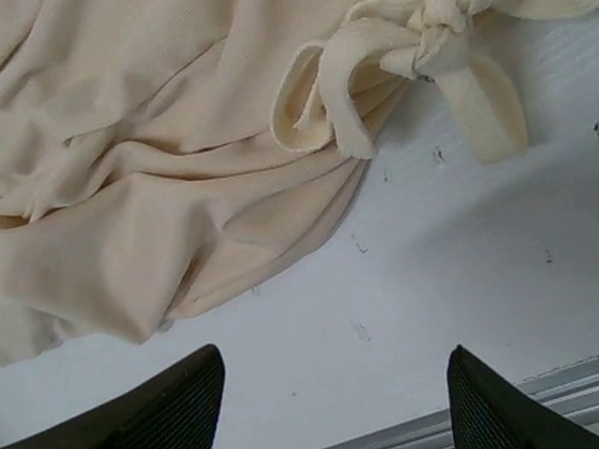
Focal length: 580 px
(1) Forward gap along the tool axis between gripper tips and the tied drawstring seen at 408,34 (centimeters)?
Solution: 5.6 cm from the fingertips.
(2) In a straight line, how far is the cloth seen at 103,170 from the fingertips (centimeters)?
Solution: Approximately 14.9 cm.
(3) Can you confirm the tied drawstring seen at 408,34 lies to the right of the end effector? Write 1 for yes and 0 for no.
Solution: 1
